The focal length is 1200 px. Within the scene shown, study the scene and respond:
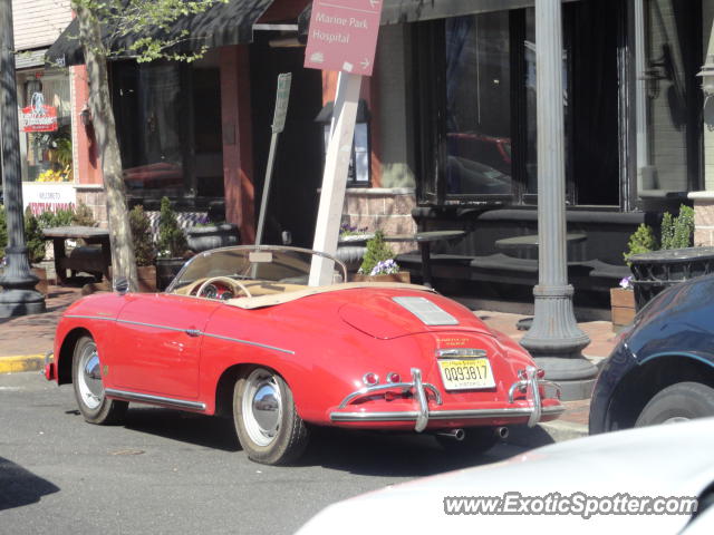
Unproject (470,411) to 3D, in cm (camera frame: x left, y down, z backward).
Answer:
(-64, 81, -675)

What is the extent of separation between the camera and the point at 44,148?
23.5 m

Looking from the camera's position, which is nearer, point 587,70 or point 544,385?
point 544,385

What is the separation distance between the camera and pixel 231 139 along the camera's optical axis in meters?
18.3

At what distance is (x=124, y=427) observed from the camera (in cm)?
872

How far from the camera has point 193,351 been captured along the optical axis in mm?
7582

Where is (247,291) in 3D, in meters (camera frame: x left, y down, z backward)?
(0.72, 0.16, -7.92)

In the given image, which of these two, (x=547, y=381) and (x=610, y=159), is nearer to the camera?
(x=547, y=381)

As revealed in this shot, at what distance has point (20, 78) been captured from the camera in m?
23.8

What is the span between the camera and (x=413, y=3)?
13180 mm

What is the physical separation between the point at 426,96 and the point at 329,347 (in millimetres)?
8606

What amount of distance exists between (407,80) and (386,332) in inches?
343

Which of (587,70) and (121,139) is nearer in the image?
(587,70)

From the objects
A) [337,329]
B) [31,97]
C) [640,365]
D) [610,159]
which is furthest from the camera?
[31,97]

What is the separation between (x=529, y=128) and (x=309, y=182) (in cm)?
612

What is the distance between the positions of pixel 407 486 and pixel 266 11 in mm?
13516

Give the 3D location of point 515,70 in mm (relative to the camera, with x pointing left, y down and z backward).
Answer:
(-1820, -2255, -13781)

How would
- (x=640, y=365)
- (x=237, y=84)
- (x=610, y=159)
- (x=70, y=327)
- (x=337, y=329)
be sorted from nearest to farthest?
(x=640, y=365)
(x=337, y=329)
(x=70, y=327)
(x=610, y=159)
(x=237, y=84)

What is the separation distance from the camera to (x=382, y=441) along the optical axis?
26.6 ft

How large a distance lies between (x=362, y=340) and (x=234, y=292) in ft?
5.08

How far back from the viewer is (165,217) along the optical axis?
663 inches

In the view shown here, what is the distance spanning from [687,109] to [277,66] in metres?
8.22

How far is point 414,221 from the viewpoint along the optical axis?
15125 millimetres
